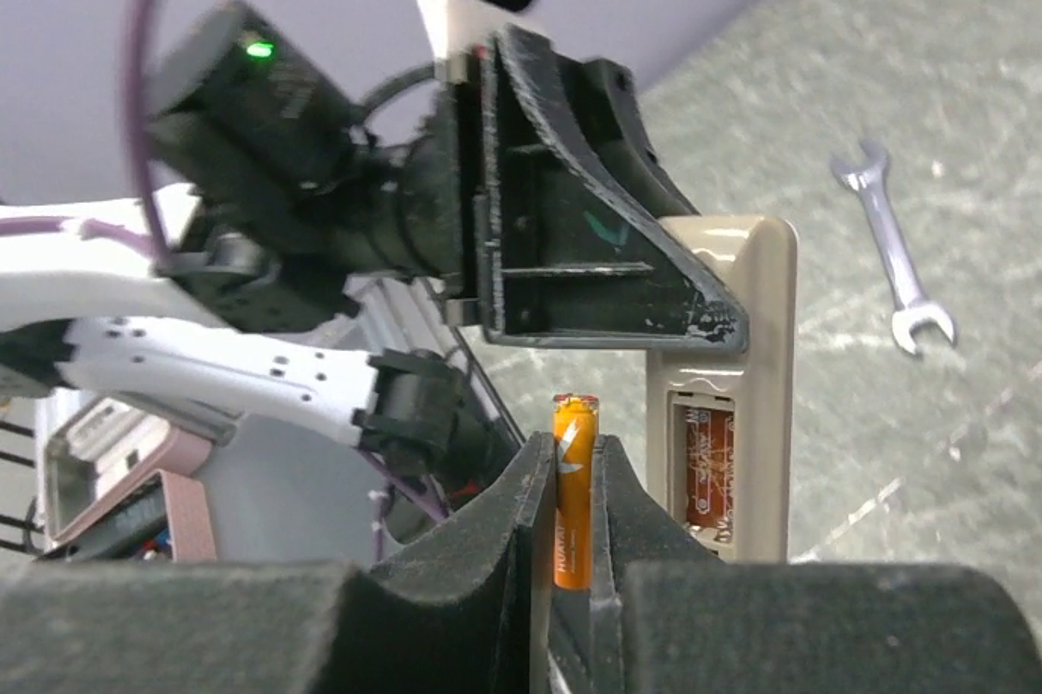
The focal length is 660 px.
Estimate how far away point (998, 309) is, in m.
0.49
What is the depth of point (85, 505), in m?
0.79
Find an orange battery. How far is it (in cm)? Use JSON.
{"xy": [710, 424], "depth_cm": 21.1}
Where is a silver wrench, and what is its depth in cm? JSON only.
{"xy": [862, 177], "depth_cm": 58.7}
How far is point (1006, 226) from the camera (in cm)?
51.9
